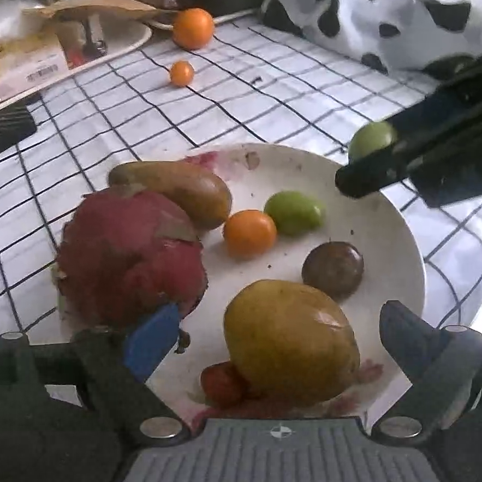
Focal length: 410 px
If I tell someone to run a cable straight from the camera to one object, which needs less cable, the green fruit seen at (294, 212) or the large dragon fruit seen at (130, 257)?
The large dragon fruit
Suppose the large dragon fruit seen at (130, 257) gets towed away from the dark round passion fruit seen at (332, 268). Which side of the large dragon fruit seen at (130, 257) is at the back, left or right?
Right
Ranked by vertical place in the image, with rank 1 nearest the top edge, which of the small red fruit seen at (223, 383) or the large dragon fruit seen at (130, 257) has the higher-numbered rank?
The small red fruit
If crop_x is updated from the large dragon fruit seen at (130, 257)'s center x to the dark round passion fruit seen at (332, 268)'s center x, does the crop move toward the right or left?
Right
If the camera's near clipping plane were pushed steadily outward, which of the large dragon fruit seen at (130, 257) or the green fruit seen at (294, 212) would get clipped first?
The large dragon fruit
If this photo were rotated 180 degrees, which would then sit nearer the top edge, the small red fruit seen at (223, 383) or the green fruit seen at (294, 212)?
The small red fruit
